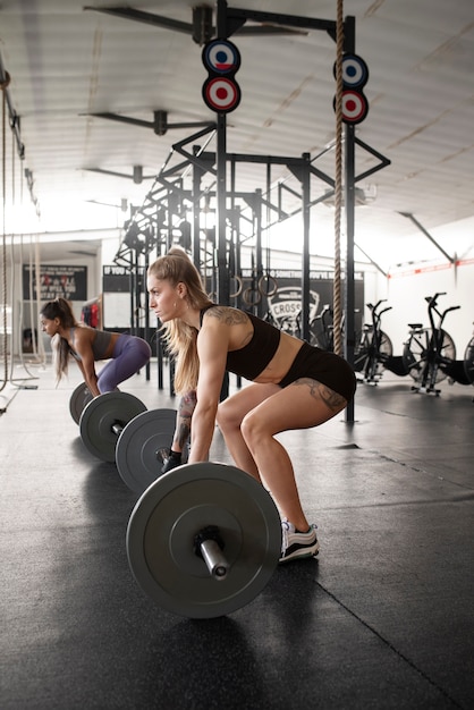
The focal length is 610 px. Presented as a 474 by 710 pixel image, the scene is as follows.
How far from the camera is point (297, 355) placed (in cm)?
157

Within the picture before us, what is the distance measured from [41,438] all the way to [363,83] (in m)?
2.85

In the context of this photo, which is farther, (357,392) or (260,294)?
(357,392)

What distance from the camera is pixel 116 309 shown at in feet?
38.7

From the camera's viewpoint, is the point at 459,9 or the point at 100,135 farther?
the point at 100,135

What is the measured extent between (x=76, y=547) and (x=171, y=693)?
80 centimetres

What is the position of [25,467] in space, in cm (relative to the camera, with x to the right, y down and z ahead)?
(-97, 52, 279)

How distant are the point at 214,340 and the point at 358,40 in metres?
3.79

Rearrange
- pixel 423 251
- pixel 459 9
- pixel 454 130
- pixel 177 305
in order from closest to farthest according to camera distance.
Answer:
pixel 177 305
pixel 459 9
pixel 454 130
pixel 423 251

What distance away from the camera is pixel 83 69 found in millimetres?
4941

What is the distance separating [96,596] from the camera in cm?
140

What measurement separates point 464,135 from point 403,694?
5977 millimetres

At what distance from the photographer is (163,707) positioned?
3.18 feet

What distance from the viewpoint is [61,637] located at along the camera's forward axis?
1.20 m

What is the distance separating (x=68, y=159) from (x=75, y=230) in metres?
5.26

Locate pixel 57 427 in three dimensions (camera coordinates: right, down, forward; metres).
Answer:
(-1.20, 0.48, 4.04)

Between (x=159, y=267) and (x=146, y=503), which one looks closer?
(x=146, y=503)

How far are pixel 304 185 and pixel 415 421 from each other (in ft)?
6.35

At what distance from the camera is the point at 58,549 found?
1706 millimetres

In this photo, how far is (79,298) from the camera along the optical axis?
14.3 meters

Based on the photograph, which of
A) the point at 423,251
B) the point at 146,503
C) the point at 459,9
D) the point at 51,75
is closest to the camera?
the point at 146,503

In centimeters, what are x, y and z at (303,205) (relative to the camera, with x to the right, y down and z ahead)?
(51, -115, 466)

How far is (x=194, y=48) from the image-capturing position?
4.88 meters
